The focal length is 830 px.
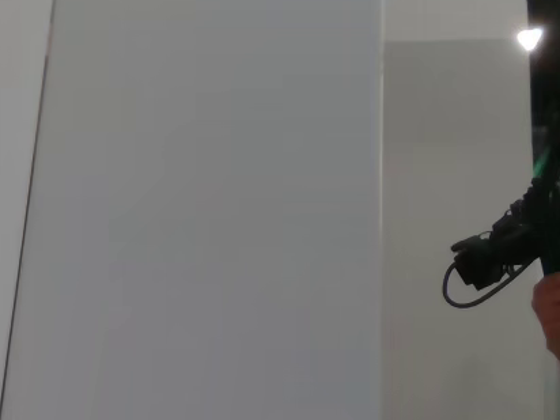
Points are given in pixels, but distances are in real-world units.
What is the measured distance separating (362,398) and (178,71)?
0.394 meters

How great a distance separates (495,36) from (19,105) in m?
1.107

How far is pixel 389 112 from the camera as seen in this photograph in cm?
163.8

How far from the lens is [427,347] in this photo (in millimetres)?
1540

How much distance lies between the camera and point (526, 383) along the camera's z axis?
1528 millimetres

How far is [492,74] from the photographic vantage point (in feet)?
5.444

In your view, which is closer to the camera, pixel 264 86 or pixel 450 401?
pixel 264 86

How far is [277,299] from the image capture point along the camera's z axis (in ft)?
2.762

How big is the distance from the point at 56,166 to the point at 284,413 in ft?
1.157

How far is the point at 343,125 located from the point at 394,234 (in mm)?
734

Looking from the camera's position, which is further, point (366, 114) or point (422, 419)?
point (422, 419)

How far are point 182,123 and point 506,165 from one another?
0.911 m

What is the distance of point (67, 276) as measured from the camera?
85.8 cm

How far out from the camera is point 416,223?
5.211 feet

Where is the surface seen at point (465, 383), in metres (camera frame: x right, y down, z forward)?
(0.343, 0.322, 1.526)

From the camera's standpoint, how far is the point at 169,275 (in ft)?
2.792

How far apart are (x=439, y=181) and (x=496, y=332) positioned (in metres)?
0.306

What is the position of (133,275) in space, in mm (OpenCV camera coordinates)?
(-151, 68, 853)

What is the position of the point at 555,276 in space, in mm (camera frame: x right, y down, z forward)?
(326, 80, 988)

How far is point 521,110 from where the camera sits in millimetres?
1642

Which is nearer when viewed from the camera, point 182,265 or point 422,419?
point 182,265
